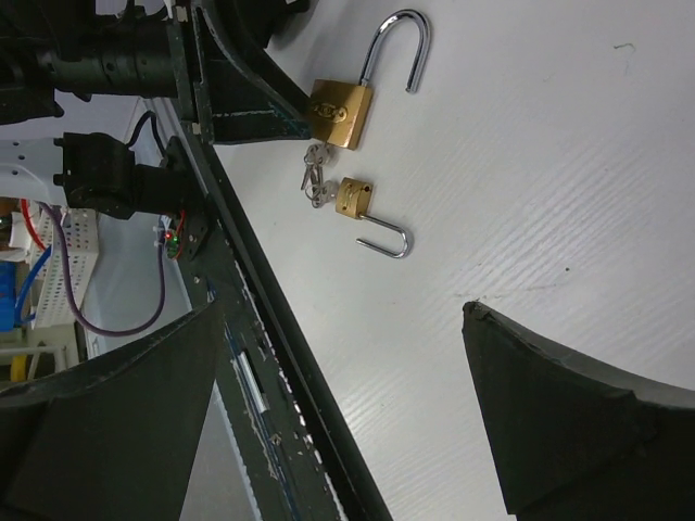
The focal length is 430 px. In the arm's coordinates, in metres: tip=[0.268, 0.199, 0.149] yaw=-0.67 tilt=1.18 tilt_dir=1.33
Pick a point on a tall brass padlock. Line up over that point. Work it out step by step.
Tall brass padlock: pixel (339, 105)
Where the gripper would land: (514, 309)
Error right in the picture ~ -0.132 m
Error up in the picture ~ 0.167 m
Picture right, in the arm's axes = (cos(yaw), sin(yaw)) = (cos(-0.67), sin(-0.67)) = (0.784, -0.621)
Picture up, in the arm's axes = (-sin(yaw), cos(yaw)) = (0.621, 0.784)
Move = error right * picture right + error up * picture up = -0.132 * (0.784, -0.621) + 0.167 * (0.621, 0.784) = (0.000, 0.213) m
Target = tip + move = (0.268, 0.199) + (0.000, 0.213) = (0.268, 0.412) m
Length of the move = sqrt(0.000**2 + 0.213**2) = 0.213 m
Lined up to begin with (within 0.02 m)? 0.213 >= 0.02, so no
